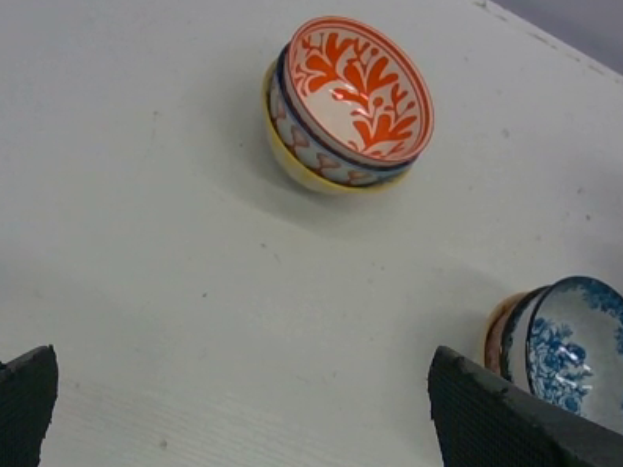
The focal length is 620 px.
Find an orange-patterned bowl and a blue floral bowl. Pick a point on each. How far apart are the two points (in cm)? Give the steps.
Orange-patterned bowl: pixel (356, 88), depth: about 45.6 cm
Blue floral bowl: pixel (582, 351), depth: about 43.6 cm
Offset in the image plane: about 25.1 cm
Depth offset = 45.6 - 43.6 = 2.0 cm
Total distance = sqrt(offset in the image plane^2 + depth offset^2) = sqrt(25.1^2 + 2.0^2) = 25.2 cm
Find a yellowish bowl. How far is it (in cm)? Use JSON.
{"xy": [299, 173], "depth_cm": 41.5}
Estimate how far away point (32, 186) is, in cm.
39.5
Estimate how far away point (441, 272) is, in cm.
48.3
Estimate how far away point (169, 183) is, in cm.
42.9
